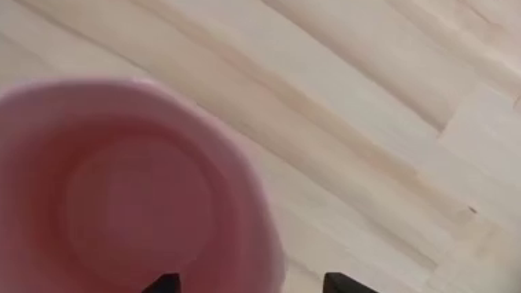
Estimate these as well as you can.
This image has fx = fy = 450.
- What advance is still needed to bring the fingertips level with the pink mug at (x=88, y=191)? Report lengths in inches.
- 3.5 in
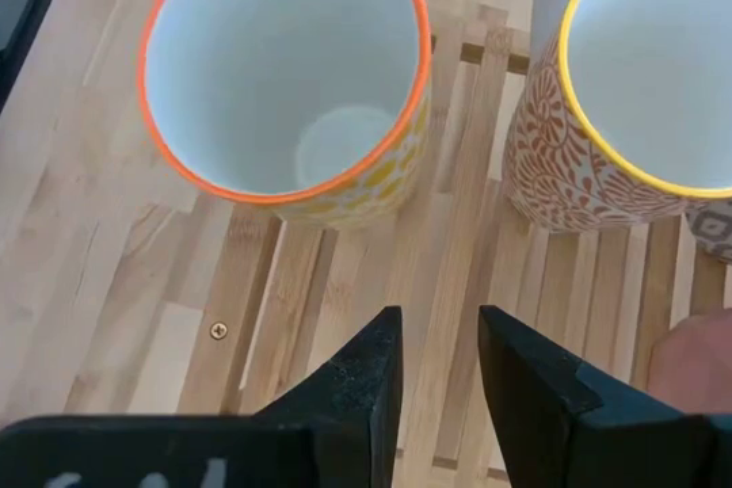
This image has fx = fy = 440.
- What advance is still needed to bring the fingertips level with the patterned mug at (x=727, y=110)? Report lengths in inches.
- 2.4 in
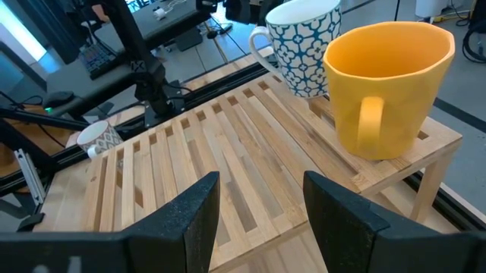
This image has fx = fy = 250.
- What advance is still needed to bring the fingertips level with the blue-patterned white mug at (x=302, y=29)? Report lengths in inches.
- 7.4 in
